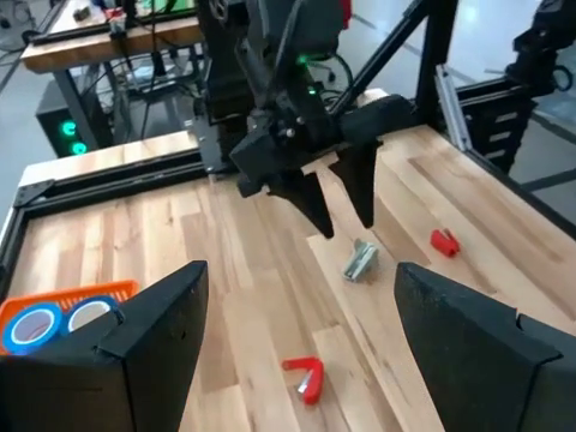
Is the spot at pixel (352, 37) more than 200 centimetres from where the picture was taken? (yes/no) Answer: Yes.
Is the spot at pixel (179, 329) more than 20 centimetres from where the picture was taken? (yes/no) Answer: No.
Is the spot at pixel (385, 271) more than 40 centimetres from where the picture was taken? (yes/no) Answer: Yes.
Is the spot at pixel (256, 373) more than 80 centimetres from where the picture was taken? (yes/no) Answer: No.
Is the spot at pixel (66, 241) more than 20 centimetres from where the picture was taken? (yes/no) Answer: Yes.
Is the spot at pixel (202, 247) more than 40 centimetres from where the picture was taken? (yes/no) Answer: Yes.
